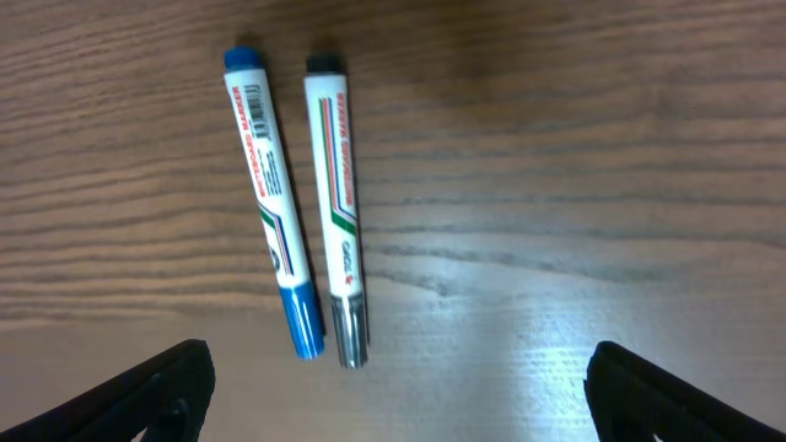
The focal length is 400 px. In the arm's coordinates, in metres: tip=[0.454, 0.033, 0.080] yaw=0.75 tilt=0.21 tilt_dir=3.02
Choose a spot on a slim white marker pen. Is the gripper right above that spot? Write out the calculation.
Slim white marker pen: pixel (326, 80)
Where the gripper would land: (421, 241)
Error right in the picture ~ -0.036 m
Error up in the picture ~ 0.067 m
Picture right, in the arm's axes = (cos(yaw), sin(yaw)) = (cos(0.75), sin(0.75)) = (0.732, 0.682)
Picture up, in the arm's axes = (-sin(yaw), cos(yaw)) = (-0.682, 0.732)
Move = error right * picture right + error up * picture up = -0.036 * (0.732, 0.682) + 0.067 * (-0.682, 0.732) = (-0.072, 0.024) m
Target = tip + move = (0.454, 0.033) + (-0.072, 0.024) = (0.382, 0.057) m
Length of the move = sqrt((-0.072)**2 + 0.024**2) = 0.076 m
Lined up (within 0.02 m)? 0.076 >= 0.02, so no
